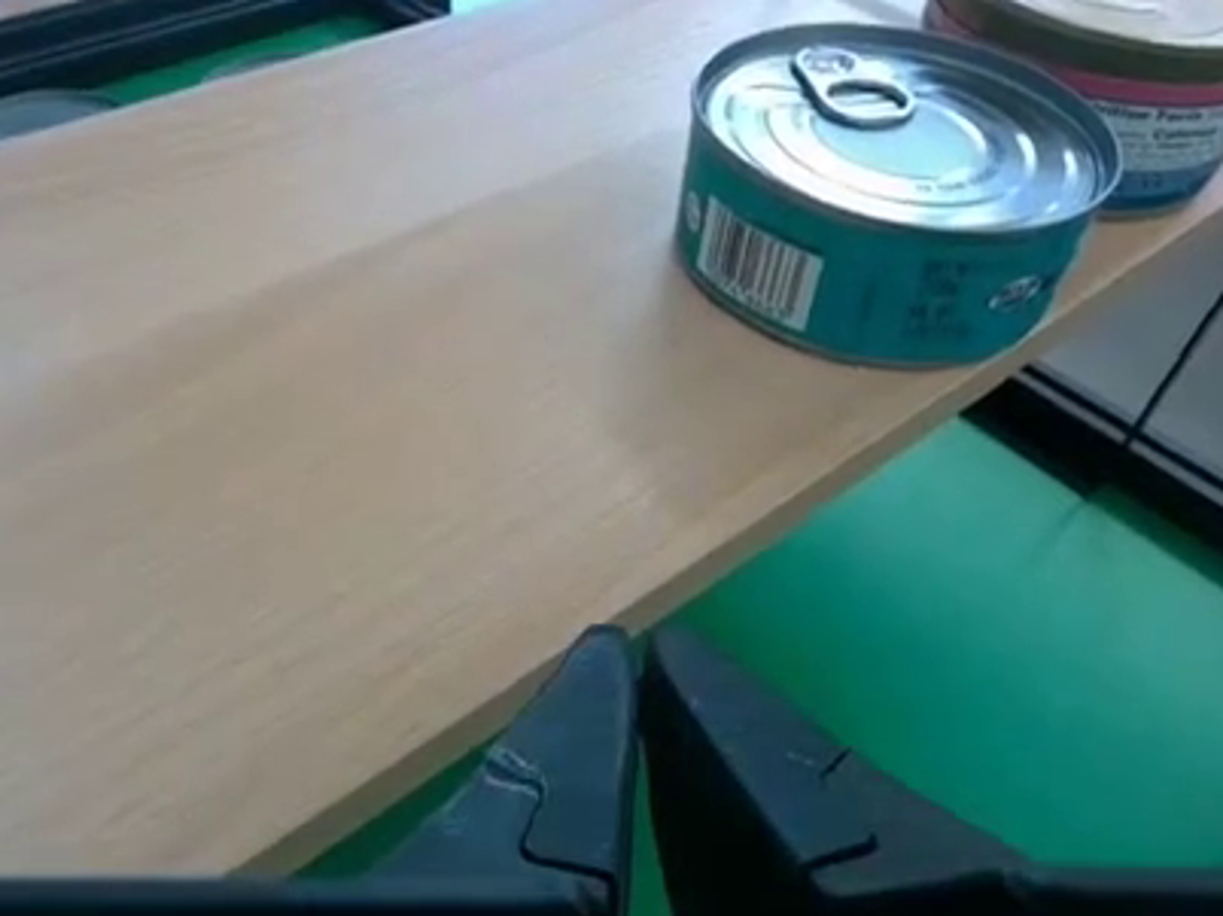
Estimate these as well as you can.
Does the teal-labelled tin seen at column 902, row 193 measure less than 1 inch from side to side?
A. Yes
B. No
B

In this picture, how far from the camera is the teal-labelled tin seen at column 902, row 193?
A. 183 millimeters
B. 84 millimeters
A

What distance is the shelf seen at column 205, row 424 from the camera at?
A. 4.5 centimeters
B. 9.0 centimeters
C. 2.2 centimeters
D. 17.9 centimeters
D

